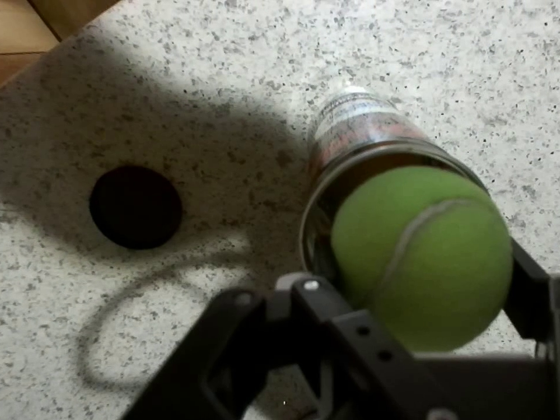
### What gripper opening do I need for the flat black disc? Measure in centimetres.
about 7.9 centimeters

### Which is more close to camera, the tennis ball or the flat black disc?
the tennis ball

